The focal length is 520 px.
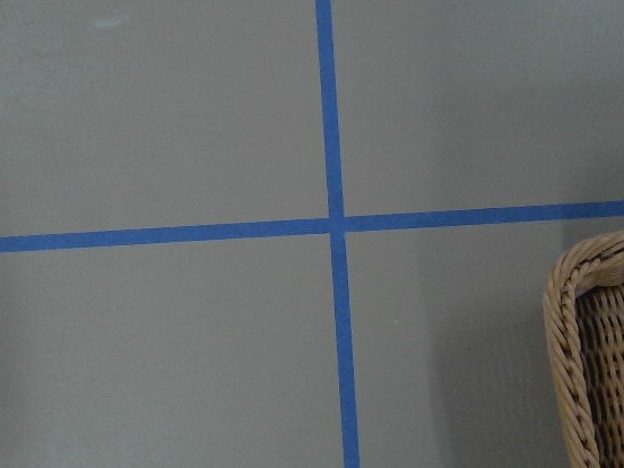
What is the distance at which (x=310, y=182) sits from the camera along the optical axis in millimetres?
347

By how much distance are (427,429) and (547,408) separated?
0.254 feet

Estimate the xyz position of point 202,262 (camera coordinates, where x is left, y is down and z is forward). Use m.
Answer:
(0.072, 0.019, 0.344)

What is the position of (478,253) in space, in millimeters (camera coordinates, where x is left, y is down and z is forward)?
(-108, 13, 345)

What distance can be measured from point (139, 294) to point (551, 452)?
284 millimetres

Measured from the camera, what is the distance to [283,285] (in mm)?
344

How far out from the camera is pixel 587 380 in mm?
332

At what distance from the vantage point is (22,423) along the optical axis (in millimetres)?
340

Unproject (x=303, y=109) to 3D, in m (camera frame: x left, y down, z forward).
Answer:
(0.006, -0.083, 0.349)

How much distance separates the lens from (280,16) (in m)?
0.350

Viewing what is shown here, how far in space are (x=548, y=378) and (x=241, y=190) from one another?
233mm

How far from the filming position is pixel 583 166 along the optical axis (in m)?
0.350

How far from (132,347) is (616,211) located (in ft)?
1.079

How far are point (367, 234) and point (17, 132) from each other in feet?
0.800

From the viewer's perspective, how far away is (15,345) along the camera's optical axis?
0.341 metres

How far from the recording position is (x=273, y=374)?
342 mm

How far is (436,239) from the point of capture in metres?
0.346

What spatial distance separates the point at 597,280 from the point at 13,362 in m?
0.370
